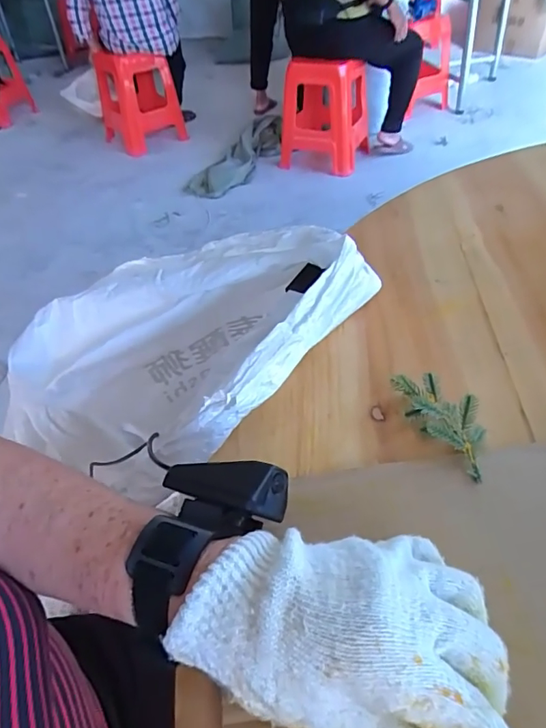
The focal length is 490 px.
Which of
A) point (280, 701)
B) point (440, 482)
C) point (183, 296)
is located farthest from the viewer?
point (183, 296)

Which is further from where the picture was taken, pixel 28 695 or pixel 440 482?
pixel 440 482

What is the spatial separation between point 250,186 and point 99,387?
187.5 cm

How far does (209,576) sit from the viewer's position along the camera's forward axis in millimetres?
214

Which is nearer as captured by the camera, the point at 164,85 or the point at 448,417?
the point at 448,417

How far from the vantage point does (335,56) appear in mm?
2061

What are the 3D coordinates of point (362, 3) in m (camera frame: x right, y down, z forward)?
(0.349, -1.403, 1.925)

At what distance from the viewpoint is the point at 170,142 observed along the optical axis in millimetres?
2590

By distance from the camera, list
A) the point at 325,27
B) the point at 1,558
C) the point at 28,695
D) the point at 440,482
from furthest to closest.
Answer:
the point at 325,27
the point at 440,482
the point at 1,558
the point at 28,695

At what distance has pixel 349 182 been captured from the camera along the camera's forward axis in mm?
2351

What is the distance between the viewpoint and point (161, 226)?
2067 mm

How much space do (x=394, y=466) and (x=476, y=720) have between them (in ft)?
0.499

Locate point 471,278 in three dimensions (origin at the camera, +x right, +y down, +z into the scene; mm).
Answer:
(187, -81, 466)

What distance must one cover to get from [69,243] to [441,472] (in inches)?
72.59

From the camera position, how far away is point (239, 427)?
1.151ft

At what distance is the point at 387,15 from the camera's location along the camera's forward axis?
6.485 ft

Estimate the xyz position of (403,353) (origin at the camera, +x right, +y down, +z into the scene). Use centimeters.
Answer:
(10.7, -0.8, 40.9)

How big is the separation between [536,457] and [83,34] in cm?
268.8

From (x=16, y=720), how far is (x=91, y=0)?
2.688 m

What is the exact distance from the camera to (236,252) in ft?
1.712

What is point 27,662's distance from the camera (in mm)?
231

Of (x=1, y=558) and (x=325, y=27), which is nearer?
(x=1, y=558)

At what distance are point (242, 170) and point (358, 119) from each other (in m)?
0.572
